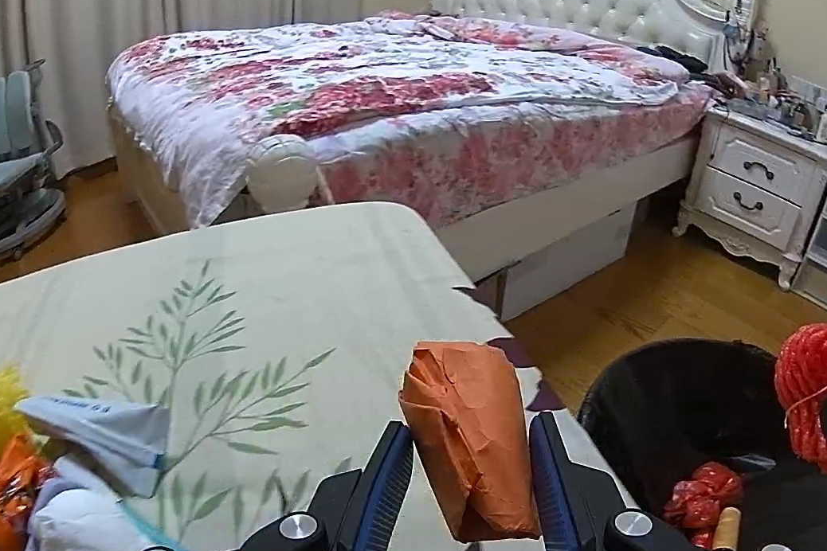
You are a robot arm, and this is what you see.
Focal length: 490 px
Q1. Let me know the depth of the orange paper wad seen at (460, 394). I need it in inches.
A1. 4.5 inches.

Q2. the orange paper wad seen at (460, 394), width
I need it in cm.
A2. 2.6 centimetres.

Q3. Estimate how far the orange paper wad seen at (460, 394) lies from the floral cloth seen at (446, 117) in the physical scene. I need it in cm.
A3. 73.9 centimetres.

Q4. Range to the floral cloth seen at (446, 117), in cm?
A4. 76.8 centimetres.

